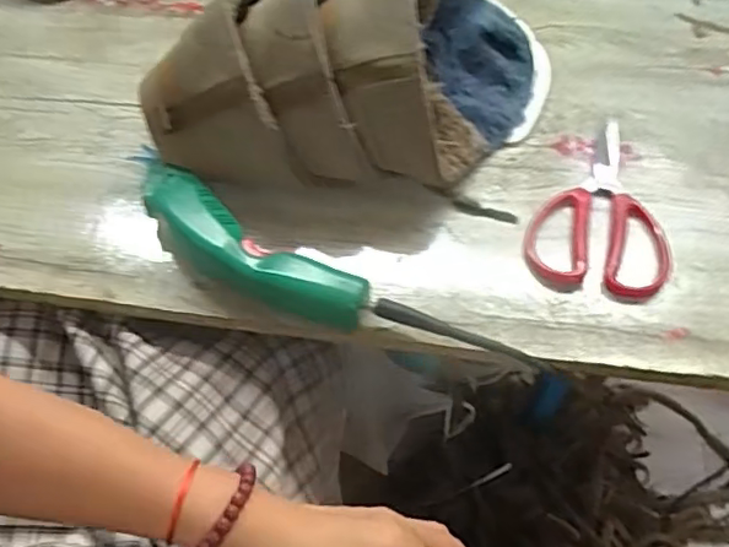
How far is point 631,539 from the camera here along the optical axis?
2.855ft

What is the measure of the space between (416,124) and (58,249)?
301 mm

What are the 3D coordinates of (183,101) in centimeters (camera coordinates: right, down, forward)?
(-13.9, -13.2, 52.9)

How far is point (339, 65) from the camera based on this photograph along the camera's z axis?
508 millimetres

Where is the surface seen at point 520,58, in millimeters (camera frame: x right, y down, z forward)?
(145, -200, 641)

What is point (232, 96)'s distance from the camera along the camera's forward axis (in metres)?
0.51

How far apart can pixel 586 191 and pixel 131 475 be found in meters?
0.41

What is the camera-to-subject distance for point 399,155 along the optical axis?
537 mm

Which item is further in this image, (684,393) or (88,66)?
(684,393)

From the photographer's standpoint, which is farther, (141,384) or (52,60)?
(52,60)

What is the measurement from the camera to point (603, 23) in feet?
2.37

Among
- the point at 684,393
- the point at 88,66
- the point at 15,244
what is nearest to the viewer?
the point at 15,244

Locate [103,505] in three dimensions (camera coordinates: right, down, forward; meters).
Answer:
(-0.137, 0.122, 0.361)

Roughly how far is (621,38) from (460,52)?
200 millimetres

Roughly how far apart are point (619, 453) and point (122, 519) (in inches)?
31.35

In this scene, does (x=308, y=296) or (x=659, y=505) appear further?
(x=659, y=505)

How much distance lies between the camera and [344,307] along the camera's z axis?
0.49 meters

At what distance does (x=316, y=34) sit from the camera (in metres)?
0.48

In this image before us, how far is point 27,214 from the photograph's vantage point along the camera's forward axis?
22.83 inches

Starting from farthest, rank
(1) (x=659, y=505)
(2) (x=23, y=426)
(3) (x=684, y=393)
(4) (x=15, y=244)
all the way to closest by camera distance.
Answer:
(3) (x=684, y=393) > (1) (x=659, y=505) > (4) (x=15, y=244) > (2) (x=23, y=426)

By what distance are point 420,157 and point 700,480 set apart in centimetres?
71.0

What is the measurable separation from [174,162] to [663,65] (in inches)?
18.72

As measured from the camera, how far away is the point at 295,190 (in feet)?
1.85
